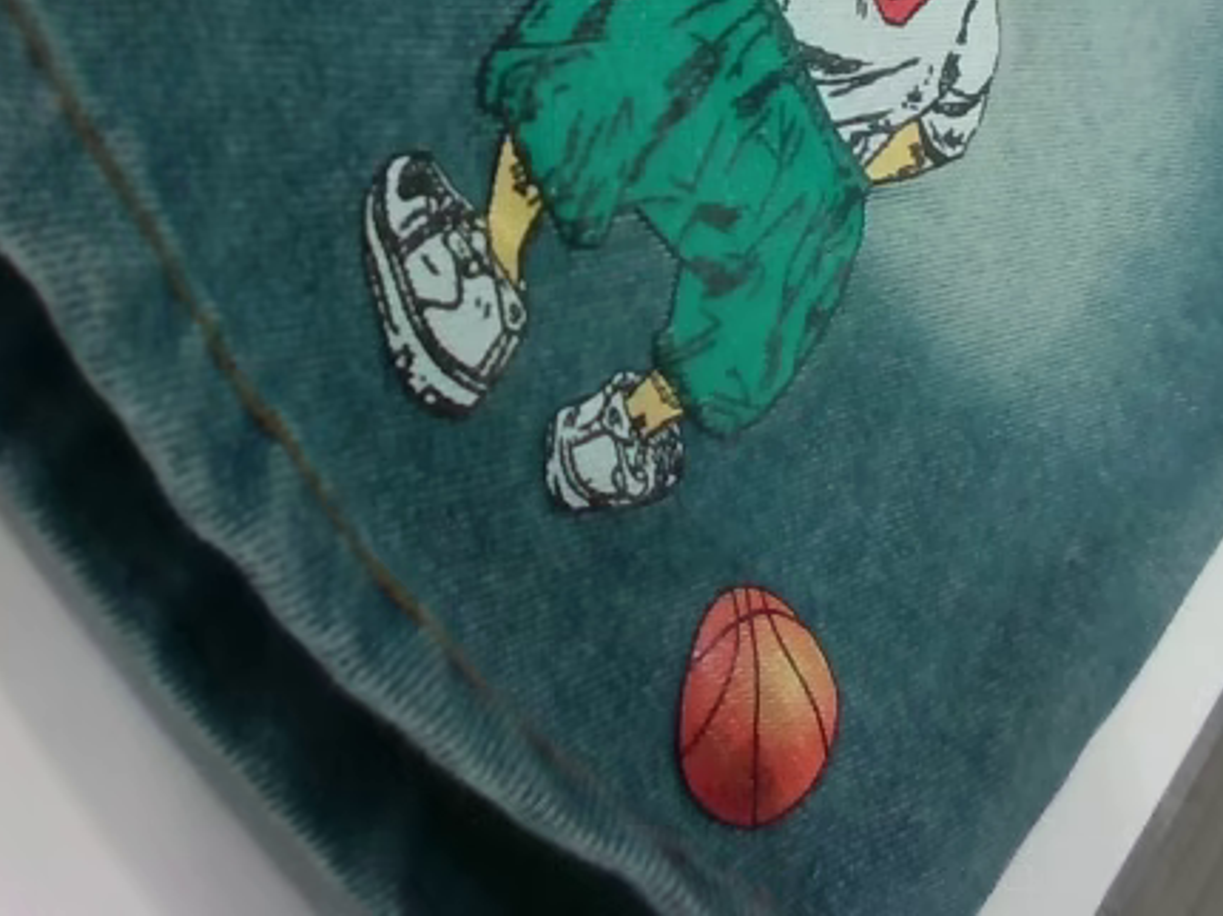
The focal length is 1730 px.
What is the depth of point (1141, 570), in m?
0.258
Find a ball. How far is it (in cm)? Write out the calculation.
Position in the image: (760, 695)
Endpoints: (744, 826), (773, 595)
Span in the image = √((773 − 744)² + (826 − 595)²) = 233 px
Actual span ≈ 2.5 cm
Depth = focal length × actual span / span in the image = 1730 × 2.5 / 233 = 18.6 cm
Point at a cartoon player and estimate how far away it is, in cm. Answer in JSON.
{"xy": [777, 49], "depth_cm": 21.0}
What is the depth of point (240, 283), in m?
0.148
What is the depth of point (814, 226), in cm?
21.0
